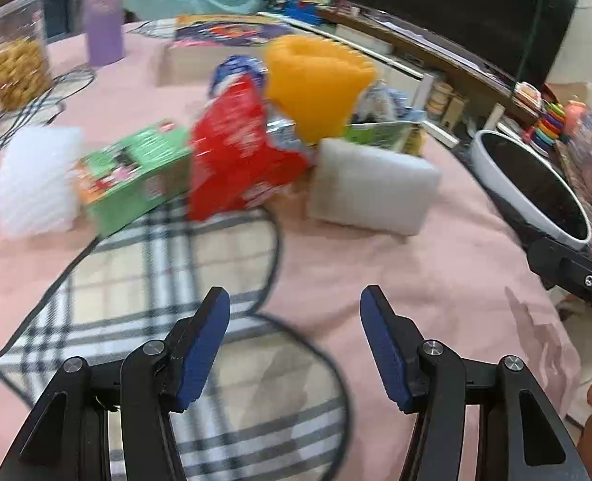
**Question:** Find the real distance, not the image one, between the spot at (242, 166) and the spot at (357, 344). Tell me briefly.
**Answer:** About 0.109 m.

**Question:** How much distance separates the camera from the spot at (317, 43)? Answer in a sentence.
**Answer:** The depth is 0.151 m.

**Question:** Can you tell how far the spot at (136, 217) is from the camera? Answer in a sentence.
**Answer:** It's roughly 0.162 m from the lens.

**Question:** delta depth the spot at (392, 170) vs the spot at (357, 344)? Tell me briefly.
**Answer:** About 0.022 m.

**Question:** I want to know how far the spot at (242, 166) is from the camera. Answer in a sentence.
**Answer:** That's 0.147 m.

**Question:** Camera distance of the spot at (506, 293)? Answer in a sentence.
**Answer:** Its depth is about 0.180 m.

